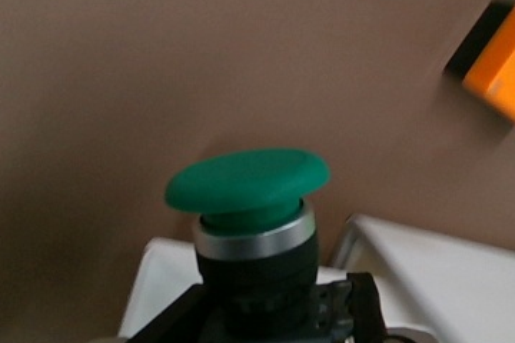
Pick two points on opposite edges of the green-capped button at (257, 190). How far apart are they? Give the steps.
Real size ~ 3.7 cm
Opposite edges: (165, 200), (326, 184)
Size in the image = sqrt((326 - 165)**2 + (200 - 184)**2) = 162 px
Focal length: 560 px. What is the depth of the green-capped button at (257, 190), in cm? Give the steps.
Depth = focal length * real size / size in the image = 560 * 3.7 / 162 = 12.8 cm
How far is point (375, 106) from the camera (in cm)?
43.3
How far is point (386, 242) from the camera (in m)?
0.41
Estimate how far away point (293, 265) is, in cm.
12.5
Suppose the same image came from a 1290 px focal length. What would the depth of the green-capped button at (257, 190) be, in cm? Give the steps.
Depth = focal length * real size / size in the image = 1290 * 3.7 / 162 = 29.5 cm
